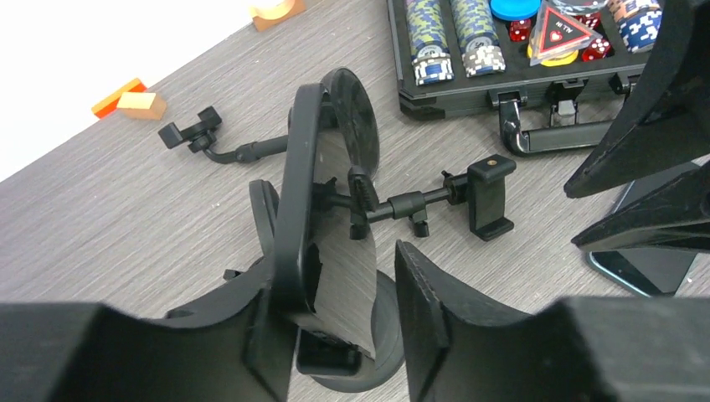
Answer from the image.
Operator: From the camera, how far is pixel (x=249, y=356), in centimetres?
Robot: 7.4 cm
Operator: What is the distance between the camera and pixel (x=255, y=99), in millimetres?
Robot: 467 mm
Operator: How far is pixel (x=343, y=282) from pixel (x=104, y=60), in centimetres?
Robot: 50.2 cm
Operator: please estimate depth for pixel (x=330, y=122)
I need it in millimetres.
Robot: 126 mm
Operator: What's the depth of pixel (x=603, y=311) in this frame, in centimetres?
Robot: 3.4 cm
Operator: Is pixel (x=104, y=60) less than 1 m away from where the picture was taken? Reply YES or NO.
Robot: YES
